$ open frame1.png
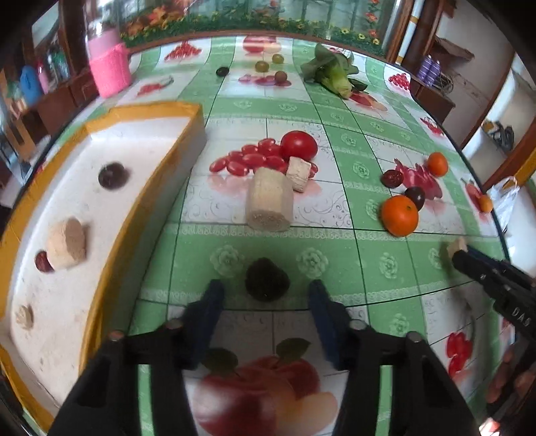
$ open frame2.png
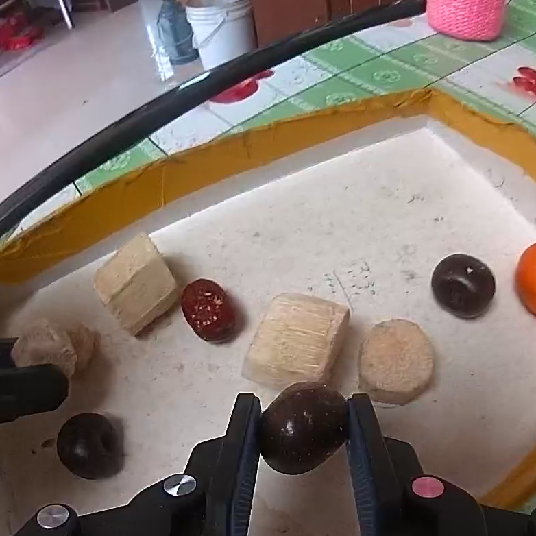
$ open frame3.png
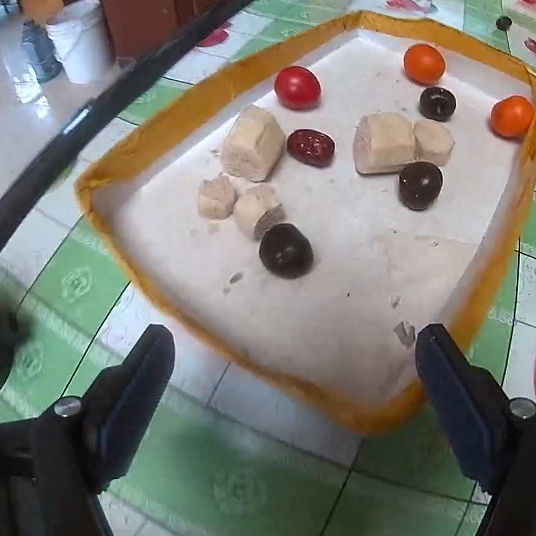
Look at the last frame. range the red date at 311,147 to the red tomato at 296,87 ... 54 millimetres
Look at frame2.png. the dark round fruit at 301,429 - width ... 29 millimetres
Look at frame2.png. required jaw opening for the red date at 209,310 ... 21 millimetres
